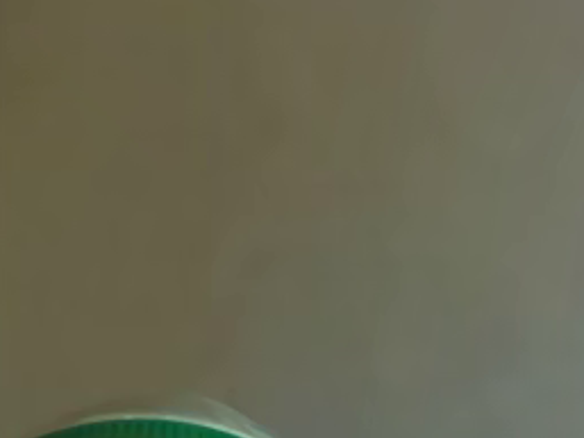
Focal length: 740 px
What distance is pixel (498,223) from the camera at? 0.288 metres
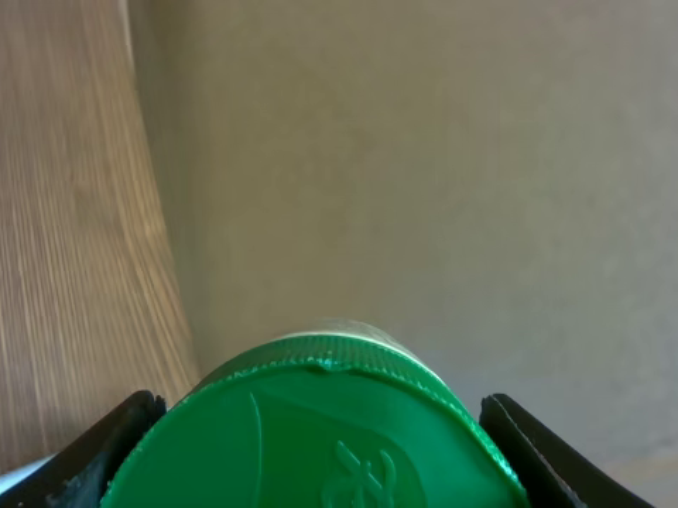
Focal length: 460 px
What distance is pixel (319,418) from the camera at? 0.063 metres
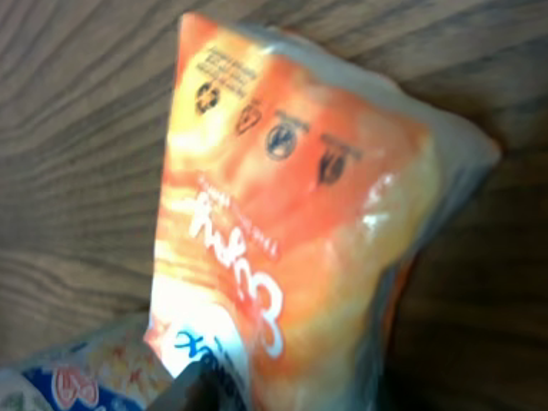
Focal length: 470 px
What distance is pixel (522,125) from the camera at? 0.071 metres
